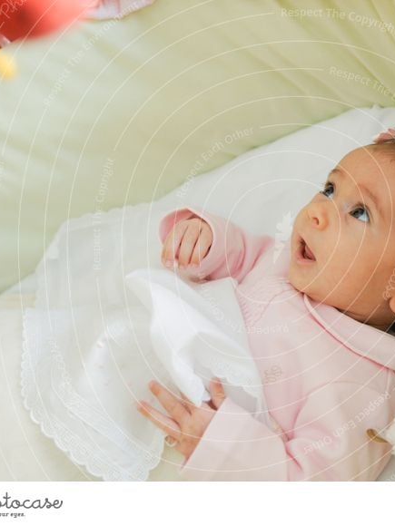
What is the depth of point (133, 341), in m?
0.557
